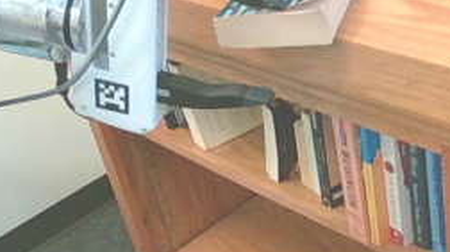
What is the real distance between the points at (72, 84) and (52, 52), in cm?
4.6
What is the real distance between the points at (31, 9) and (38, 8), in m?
0.006
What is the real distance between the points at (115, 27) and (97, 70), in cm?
5.0
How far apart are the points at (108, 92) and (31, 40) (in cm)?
7.8
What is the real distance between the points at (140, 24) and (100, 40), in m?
0.043
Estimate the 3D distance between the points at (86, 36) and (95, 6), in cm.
3.0
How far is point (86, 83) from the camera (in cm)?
60.5
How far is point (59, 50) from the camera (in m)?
0.583
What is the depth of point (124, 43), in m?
0.574
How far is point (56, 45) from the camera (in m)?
0.573
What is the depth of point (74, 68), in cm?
59.8
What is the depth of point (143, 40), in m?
0.569
